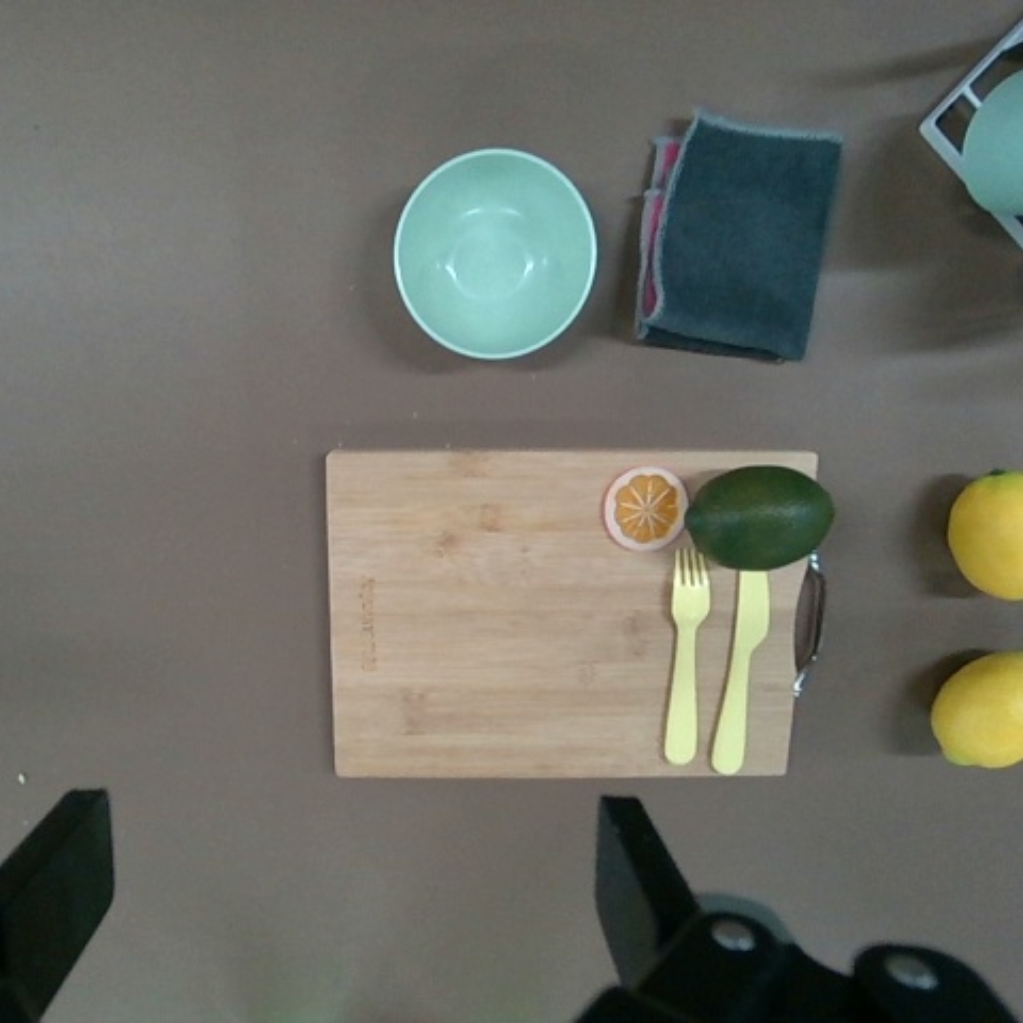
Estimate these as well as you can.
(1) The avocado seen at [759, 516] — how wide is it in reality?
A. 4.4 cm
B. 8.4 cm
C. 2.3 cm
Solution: B.
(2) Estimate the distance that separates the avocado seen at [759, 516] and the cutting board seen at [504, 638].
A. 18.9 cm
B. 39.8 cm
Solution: A.
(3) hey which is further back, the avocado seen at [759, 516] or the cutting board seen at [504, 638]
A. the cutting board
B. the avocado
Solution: A.
